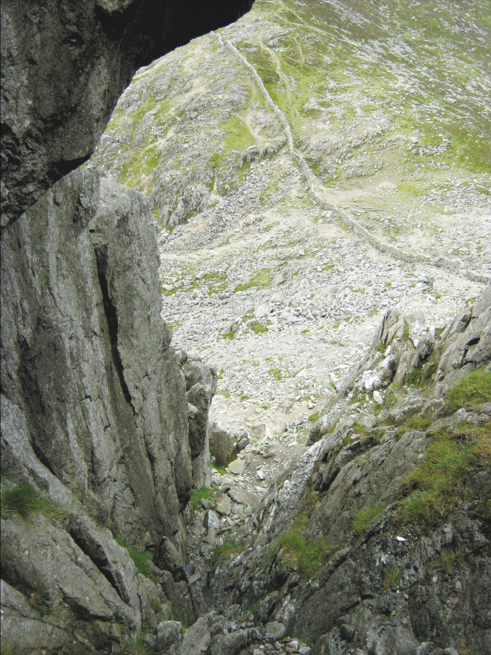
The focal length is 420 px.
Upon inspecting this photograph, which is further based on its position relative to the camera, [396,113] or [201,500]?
[396,113]

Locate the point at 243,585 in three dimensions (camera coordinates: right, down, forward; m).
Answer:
(-0.07, 8.20, 13.31)

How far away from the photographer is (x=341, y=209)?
5250 cm

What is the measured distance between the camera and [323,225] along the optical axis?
168 ft

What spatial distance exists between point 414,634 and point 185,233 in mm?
58414

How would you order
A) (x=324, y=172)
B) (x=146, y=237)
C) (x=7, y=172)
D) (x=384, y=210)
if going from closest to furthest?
(x=7, y=172) < (x=146, y=237) < (x=384, y=210) < (x=324, y=172)

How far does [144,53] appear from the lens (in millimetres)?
7254

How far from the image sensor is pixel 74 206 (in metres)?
9.59

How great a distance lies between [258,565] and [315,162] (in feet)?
205

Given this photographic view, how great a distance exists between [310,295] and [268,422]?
1675 cm

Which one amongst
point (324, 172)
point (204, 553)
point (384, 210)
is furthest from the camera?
point (324, 172)

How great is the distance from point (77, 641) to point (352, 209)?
52.9 meters

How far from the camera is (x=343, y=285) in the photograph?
4000 cm

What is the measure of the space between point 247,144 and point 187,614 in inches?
2782

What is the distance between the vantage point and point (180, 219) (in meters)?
63.8

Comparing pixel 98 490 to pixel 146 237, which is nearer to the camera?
pixel 98 490

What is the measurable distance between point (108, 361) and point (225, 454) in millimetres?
13733

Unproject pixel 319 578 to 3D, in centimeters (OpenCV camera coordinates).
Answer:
(180, 613, 1027)

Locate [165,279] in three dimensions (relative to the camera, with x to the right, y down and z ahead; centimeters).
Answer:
(-1007, -611, 5306)

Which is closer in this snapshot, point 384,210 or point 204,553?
point 204,553

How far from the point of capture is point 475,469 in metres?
8.57

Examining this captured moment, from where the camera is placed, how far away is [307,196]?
58.8m

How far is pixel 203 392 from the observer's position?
19.7 m
